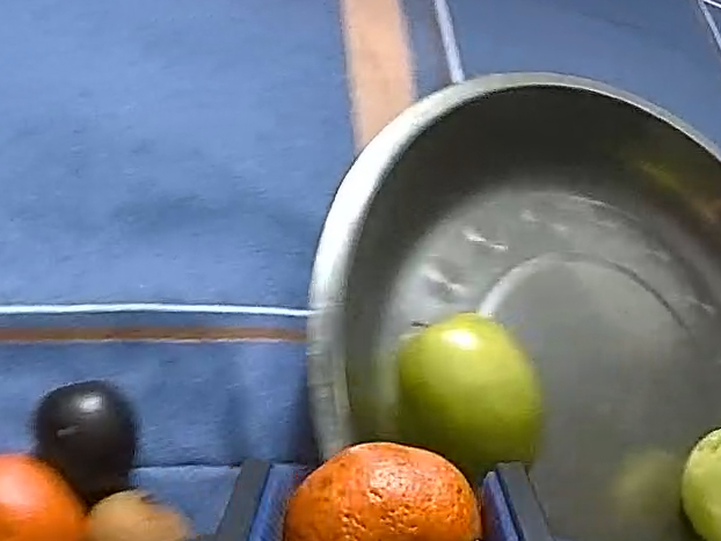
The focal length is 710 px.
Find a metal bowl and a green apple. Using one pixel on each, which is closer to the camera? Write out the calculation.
Metal bowl: at (552, 206), depth ≈ 27.0 cm
Green apple: at (468, 389), depth ≈ 18.5 cm
Depths: 18.5 < 27.0
Answer: green apple
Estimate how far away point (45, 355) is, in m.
0.182
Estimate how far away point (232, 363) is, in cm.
20.0
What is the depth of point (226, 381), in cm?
19.7
